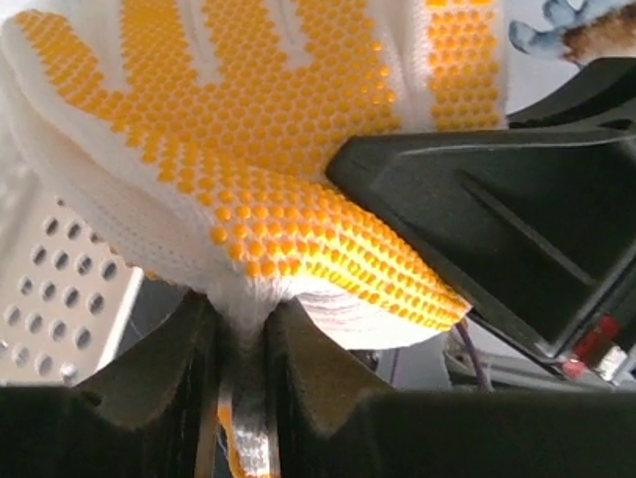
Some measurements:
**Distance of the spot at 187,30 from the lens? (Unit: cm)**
About 16.2 cm

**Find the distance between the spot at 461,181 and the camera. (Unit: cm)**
About 16.9 cm

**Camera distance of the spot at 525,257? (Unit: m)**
About 0.179 m

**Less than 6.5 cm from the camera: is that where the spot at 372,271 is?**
No

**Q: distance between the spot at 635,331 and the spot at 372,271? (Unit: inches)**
About 3.1 in

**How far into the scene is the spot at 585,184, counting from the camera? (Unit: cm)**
About 18.1 cm

